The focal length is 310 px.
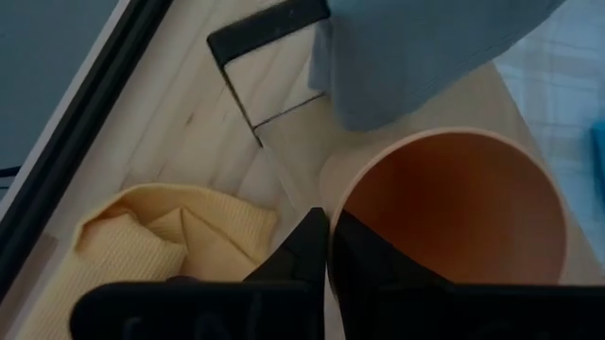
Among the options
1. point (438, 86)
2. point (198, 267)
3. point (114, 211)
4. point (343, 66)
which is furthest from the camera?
point (198, 267)

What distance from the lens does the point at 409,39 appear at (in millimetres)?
113

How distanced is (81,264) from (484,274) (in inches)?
10.16

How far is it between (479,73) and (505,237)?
0.181 m

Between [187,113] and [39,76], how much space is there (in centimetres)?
95.4

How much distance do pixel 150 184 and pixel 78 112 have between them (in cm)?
8.7

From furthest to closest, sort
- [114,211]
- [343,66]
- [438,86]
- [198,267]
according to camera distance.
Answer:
[198,267] > [114,211] > [438,86] > [343,66]

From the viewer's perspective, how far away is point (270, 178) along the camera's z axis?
0.270m

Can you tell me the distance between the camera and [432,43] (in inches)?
4.76

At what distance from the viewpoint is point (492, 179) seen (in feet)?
0.380

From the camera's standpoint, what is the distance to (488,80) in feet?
0.811

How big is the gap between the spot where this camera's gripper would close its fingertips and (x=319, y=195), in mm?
122

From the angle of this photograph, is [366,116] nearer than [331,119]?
Yes

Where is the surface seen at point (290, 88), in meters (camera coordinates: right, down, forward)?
(-0.012, -0.075, 0.272)

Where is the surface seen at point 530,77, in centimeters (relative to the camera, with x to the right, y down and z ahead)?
(20.3, -8.5, 27.2)

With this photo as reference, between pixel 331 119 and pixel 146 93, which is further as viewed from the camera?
pixel 146 93

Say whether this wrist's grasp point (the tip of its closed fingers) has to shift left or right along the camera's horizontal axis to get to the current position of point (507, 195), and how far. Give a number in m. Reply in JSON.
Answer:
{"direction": "right", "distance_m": 0.065}

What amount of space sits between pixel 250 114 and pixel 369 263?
22.3cm

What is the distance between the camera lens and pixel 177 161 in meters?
0.264

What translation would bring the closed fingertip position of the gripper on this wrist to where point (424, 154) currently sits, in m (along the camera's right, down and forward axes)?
(0.043, -0.027, 0.026)

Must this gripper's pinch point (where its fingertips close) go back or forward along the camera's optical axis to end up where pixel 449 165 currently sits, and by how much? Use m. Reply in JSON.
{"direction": "forward", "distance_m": 0.021}

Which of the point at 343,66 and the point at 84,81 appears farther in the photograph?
the point at 84,81

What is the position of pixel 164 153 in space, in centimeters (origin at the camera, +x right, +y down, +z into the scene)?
(-12.1, -1.7, 26.4)

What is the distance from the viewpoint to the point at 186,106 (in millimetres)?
268

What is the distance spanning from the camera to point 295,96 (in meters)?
0.272

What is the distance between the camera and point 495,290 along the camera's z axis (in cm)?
3.6

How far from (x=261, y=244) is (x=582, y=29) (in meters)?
0.349
